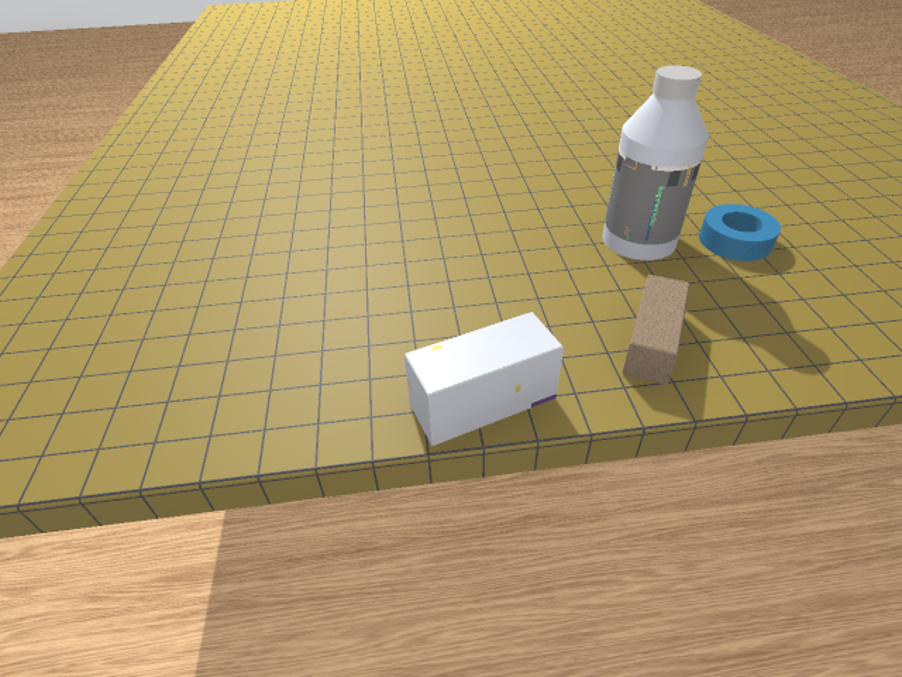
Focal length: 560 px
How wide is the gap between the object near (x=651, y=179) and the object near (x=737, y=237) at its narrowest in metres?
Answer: 0.020
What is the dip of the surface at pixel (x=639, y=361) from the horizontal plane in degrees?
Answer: 90
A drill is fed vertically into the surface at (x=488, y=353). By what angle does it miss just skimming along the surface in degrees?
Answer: 90
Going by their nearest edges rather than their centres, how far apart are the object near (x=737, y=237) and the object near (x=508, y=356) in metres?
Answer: 0.208
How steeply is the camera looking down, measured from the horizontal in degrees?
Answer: 43
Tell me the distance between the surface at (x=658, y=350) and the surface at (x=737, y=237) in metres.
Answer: 0.170
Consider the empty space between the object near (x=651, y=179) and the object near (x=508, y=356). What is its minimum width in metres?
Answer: 0.153
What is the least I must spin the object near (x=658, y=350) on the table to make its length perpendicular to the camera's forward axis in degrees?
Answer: 67
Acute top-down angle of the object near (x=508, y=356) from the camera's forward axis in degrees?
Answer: 67
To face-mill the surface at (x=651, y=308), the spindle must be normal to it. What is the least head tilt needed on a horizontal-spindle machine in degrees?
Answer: 90
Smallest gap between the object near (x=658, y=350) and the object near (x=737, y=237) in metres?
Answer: 0.089
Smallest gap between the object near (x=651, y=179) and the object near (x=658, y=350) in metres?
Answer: 0.059
